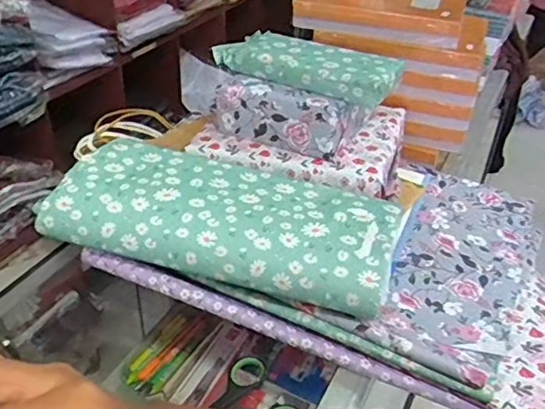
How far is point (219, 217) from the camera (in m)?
0.535
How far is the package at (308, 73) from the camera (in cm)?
63.4
